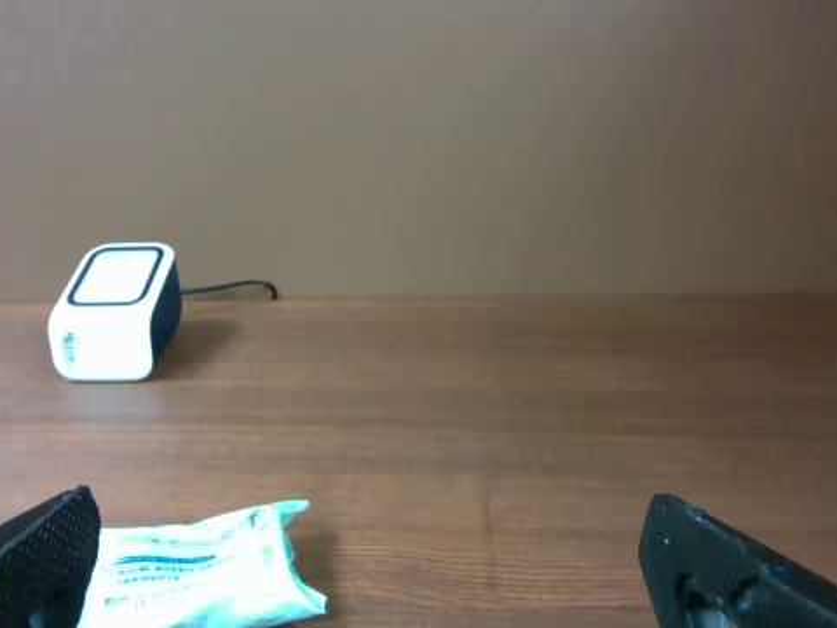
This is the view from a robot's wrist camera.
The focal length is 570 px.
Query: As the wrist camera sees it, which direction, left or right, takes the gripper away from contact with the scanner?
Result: right
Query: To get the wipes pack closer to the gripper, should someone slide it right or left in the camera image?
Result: right
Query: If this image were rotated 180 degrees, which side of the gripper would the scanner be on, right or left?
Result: right
